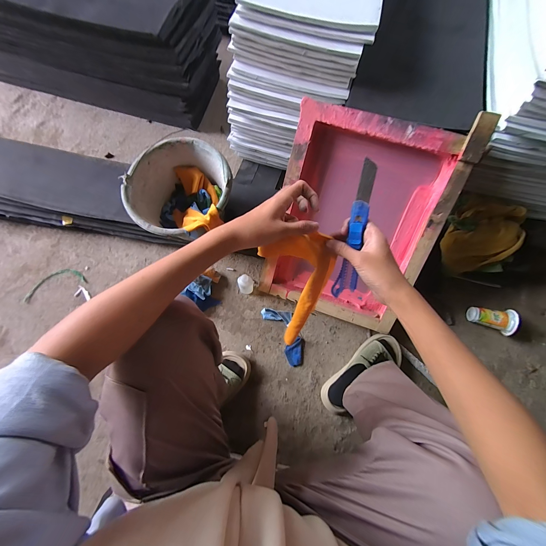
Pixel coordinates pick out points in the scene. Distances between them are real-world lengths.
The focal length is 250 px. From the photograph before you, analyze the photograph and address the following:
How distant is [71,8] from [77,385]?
0.991 metres

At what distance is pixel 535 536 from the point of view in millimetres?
170

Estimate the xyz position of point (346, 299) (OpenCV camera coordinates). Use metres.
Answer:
(0.204, 0.072, 0.692)

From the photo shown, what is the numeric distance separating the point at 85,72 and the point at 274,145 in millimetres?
721

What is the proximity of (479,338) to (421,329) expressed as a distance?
1.995 ft

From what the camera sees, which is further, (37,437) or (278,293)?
(278,293)

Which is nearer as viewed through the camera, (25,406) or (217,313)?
(25,406)

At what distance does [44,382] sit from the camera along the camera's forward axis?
195mm

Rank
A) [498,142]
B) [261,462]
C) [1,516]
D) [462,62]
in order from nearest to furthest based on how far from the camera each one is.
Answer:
[1,516]
[261,462]
[498,142]
[462,62]

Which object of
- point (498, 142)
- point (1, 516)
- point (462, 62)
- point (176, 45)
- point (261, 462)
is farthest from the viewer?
point (176, 45)

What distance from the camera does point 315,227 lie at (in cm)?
31.6

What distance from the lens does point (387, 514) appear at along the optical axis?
269 millimetres

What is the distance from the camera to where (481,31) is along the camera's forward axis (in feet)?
2.108

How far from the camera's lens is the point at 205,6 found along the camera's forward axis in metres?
0.746

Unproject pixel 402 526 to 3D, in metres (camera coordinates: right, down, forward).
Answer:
(0.133, 0.259, 0.256)

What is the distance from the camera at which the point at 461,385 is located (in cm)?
24.0

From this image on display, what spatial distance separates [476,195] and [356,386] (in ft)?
1.952

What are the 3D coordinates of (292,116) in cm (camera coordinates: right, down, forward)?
(5.2, -41.9, 67.0)

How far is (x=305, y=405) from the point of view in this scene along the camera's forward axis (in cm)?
64.1

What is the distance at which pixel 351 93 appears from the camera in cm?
59.7

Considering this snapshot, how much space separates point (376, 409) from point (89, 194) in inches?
35.37

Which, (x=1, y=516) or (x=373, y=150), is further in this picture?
(x=373, y=150)

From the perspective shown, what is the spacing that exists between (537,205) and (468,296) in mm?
295
